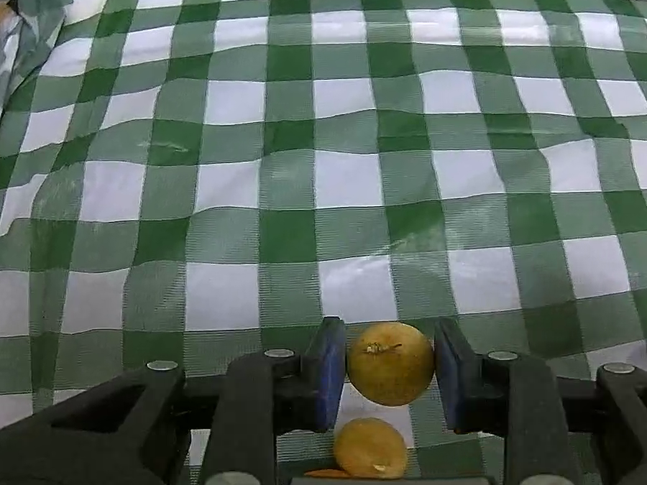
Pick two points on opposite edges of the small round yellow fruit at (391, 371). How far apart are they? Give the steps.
Actual size ≈ 2.3 cm
Opposite edges: (391, 322), (391, 405)
Size in pixels = 405 − 322 = 83 px
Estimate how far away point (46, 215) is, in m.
0.228
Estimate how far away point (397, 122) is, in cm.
29.3
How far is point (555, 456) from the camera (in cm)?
6.6
